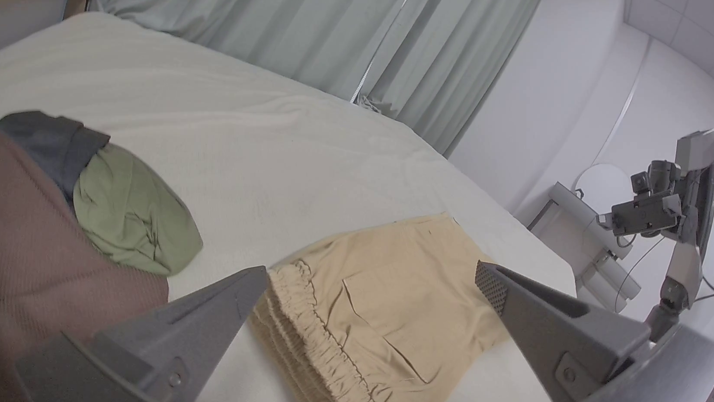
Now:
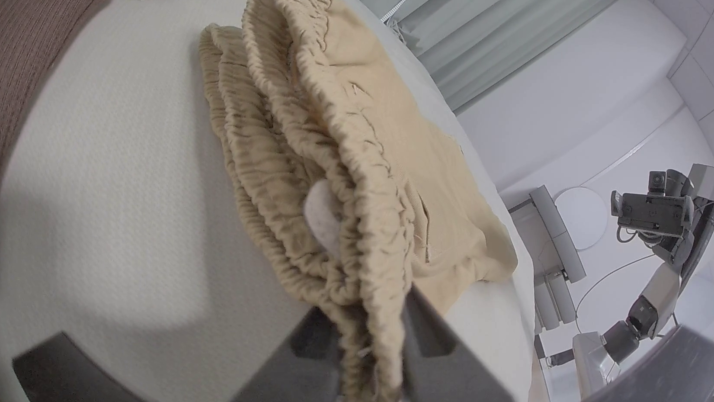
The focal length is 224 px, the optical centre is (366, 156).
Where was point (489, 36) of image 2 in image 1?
[452, 72]
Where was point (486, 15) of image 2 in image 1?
[442, 56]
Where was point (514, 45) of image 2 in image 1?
[478, 69]
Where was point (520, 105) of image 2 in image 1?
[506, 119]
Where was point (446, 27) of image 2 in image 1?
[411, 82]
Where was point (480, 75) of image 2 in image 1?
[458, 108]
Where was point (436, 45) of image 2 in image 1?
[408, 101]
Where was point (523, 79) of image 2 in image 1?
[499, 94]
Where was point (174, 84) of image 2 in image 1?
[240, 335]
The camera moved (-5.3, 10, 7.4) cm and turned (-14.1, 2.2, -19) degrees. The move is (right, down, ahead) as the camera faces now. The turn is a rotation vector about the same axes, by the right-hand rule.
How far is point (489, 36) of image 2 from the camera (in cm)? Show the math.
Match in image 1: (452, 72)
Lens distortion: too large to triangulate
Estimated depth ≈ 145.4 cm
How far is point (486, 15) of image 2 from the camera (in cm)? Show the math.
Match in image 1: (442, 56)
Lens distortion: too large to triangulate
Estimated depth ≈ 127.8 cm
